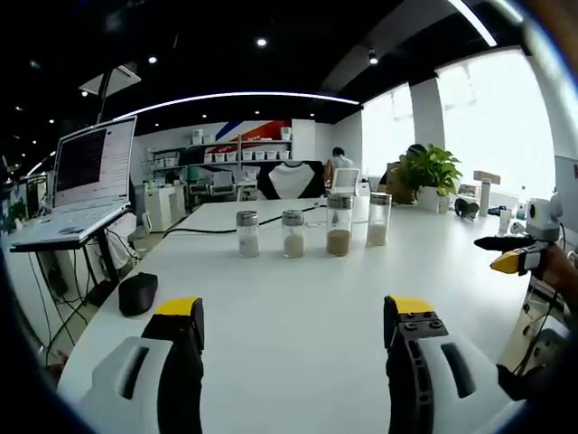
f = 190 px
### Toward which side of the frame must the potted plant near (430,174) be moved to get to the bottle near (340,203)? Say left or right.
left

### If the robot picked up the bottle and set it down at the potted plant, would the object move farther from the camera or closer to the camera?
farther

### Would a 2.1 cm gap between the fingers be too small for the bottle?
Yes.

